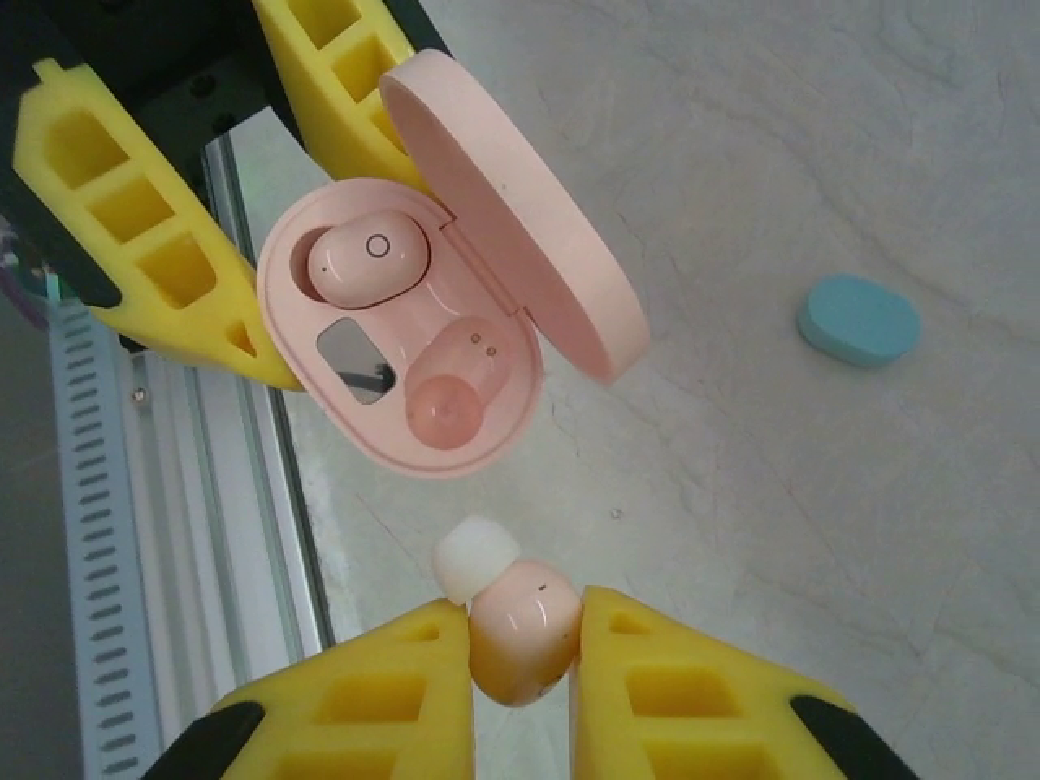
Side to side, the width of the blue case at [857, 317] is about 60 mm.
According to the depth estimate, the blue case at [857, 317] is 342 mm from the camera.
